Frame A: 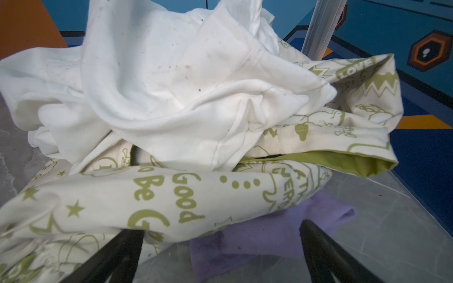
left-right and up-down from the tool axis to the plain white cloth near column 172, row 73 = left 3.5 cm, up 7.4 cm
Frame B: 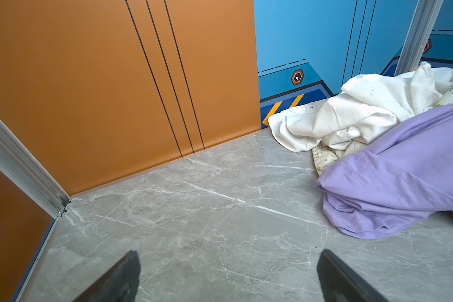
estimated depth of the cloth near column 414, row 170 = 27.9 cm
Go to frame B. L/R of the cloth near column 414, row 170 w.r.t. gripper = right
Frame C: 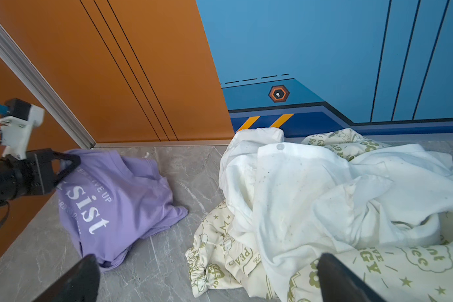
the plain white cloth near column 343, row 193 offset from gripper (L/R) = right 16.2 cm
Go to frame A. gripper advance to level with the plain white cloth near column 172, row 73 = 6.5 cm
